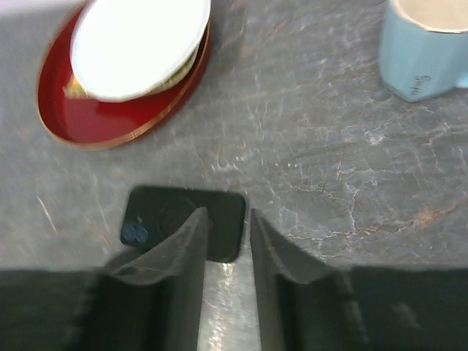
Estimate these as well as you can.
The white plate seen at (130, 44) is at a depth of 15.5 inches.
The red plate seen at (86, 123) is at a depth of 16.8 inches.
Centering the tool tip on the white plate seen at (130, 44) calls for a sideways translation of 5.4 inches left.
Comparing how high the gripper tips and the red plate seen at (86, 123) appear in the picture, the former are lower.
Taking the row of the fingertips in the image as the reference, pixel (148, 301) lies below it.
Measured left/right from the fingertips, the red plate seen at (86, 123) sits 8.5 inches left.
